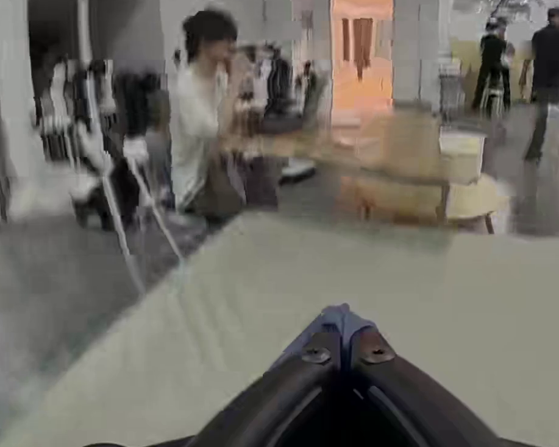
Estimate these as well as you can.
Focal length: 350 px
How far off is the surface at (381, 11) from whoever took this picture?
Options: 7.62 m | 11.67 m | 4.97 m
4.97 m
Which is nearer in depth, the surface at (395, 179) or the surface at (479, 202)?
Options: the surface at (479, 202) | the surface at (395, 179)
the surface at (395, 179)
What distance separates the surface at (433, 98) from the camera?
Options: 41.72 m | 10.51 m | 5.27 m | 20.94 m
5.27 m
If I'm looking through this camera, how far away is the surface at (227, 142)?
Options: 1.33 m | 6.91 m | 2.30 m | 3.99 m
1.33 m
